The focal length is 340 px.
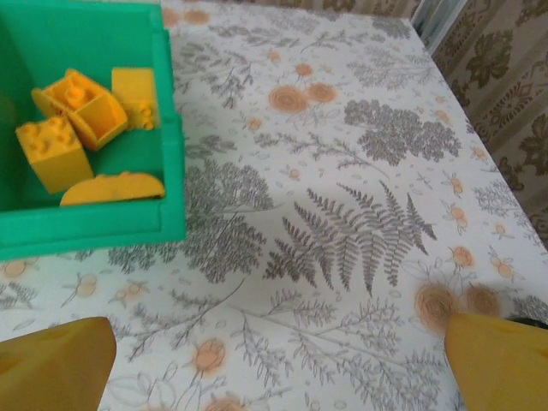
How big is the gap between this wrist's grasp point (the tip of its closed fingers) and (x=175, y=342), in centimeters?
14.7

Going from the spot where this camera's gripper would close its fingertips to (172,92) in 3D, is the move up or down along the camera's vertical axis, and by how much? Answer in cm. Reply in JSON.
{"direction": "up", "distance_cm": 10.8}

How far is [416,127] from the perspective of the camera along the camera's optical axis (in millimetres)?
361

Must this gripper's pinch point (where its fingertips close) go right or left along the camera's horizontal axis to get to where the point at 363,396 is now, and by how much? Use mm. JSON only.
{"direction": "right", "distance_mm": 56}

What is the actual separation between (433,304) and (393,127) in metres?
0.19

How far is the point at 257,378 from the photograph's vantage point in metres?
0.21

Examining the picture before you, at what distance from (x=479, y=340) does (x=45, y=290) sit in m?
0.24

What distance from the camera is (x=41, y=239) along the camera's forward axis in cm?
19.4

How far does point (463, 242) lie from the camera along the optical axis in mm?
294

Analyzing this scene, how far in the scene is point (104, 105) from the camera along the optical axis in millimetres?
250

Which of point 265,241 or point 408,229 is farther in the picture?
point 408,229

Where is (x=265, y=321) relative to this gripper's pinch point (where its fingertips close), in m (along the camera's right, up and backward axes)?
(-0.009, -0.044, -0.137)

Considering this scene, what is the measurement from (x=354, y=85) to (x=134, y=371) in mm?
344

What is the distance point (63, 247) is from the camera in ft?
0.65

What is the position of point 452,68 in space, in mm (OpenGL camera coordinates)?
(257, 199, -483)

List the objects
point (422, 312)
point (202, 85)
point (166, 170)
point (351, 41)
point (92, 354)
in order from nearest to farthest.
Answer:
point (92, 354)
point (166, 170)
point (422, 312)
point (202, 85)
point (351, 41)

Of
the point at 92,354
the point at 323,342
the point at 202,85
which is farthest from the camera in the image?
the point at 202,85

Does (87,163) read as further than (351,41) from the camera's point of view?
No

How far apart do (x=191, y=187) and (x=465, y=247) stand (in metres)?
0.24

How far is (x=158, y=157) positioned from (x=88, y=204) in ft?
0.26

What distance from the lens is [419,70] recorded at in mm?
416

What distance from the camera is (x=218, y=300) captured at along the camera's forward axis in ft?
0.76

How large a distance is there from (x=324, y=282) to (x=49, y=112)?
9.61 inches

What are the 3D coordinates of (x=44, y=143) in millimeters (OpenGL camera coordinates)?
(-151, 40, -215)

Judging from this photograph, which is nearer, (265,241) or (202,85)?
(265,241)

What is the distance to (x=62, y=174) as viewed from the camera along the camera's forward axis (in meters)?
0.23

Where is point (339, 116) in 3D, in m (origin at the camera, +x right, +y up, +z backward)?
(0.065, 0.092, -0.348)
